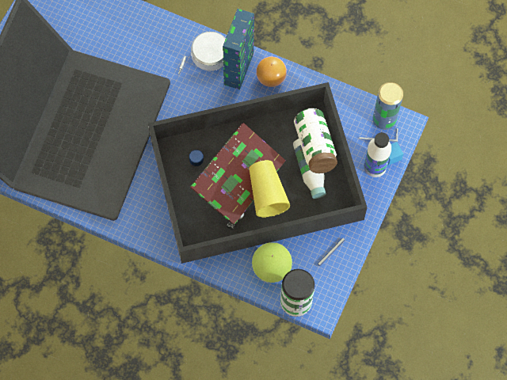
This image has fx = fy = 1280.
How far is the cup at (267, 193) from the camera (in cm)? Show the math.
Real size ≈ 11.8 cm
Opposite edges: (257, 162), (274, 214)
Apparent size = sqrt((274 - 257)^2 + (214 - 162)^2) = 55 px
Depth = focal length * real size / apparent size = 1280 * 11.8 / 55 = 274.6 cm
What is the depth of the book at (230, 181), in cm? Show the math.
Real size ≈ 17.8 cm
Opposite edges: (211, 206), (264, 141)
Apparent size = sqrt((264 - 211)^2 + (206 - 141)^2) = 84 px
Depth = focal length * real size / apparent size = 1280 * 17.8 / 84 = 271.2 cm
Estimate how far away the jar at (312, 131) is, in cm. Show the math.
Real size ≈ 14.1 cm
Opposite edges: (306, 109), (325, 172)
Apparent size = sqrt((325 - 306)^2 + (172 - 109)^2) = 66 px
Depth = focal length * real size / apparent size = 1280 * 14.1 / 66 = 273.5 cm
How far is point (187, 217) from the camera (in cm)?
273.4
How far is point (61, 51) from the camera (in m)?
2.836
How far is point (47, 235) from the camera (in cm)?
355.2
